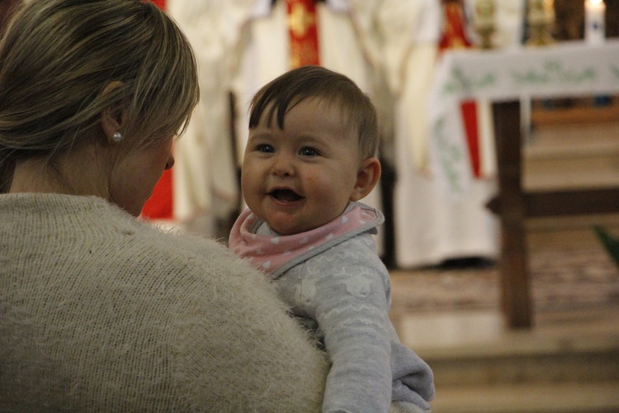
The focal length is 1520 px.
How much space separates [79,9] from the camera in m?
1.89

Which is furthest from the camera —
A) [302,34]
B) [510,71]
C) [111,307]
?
[302,34]

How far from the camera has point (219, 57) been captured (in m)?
10.5

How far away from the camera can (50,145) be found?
190cm

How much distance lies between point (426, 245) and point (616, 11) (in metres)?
2.10

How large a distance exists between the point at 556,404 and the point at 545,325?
37.6 inches

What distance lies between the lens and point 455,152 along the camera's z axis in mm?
6910

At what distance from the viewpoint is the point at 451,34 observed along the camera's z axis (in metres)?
10.4

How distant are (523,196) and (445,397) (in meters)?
1.04

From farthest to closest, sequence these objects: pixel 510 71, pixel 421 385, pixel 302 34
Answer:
pixel 302 34 > pixel 510 71 > pixel 421 385

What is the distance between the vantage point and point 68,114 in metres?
1.87

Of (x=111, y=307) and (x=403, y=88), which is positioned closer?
(x=111, y=307)

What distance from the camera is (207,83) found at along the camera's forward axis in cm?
1060

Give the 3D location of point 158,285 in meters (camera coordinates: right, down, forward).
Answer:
(-0.18, 0.09, 1.78)

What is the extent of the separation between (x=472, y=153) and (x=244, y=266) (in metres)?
8.47

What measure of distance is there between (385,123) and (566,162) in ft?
4.74

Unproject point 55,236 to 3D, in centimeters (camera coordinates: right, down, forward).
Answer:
(-31, 4, 183)

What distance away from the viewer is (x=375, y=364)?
75.6 inches

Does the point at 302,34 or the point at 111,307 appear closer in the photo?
the point at 111,307

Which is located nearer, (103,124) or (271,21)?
(103,124)

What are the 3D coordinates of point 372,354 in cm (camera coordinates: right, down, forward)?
(8, 19, 193)

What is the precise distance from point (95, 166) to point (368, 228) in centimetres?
46

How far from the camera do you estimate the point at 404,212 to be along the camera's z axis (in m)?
10.7
